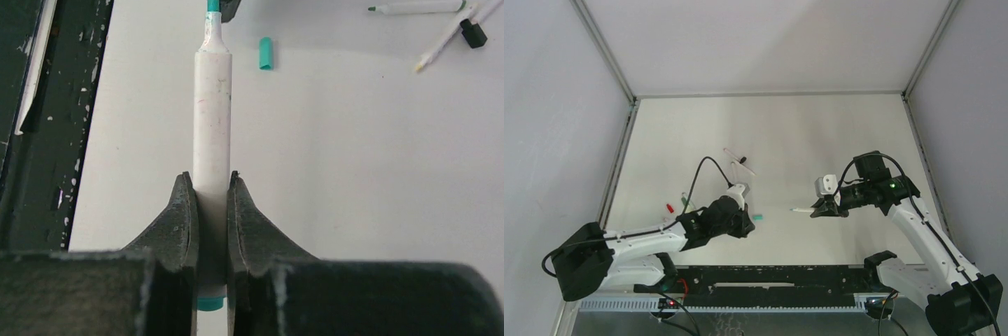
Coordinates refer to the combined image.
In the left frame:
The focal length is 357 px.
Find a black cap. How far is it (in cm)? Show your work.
Location: (473, 33)
Endpoints: (465, 20), (481, 46)
Apparent size = √((481 - 465)² + (46 - 20)²) = 31 px
Real size ≈ 3.3 cm
Distance from the camera = focal length × real size / apparent size = 357 × 3.3 / 31 = 38.0 cm
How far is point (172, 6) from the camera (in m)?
0.349
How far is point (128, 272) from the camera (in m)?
0.034
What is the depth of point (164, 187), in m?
0.313
